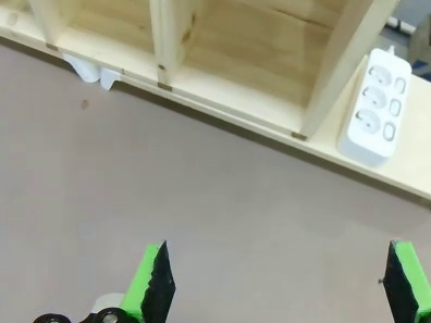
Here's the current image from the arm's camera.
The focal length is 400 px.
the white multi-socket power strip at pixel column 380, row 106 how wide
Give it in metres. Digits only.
0.074
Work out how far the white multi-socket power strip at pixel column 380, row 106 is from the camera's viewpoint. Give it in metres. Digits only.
0.529
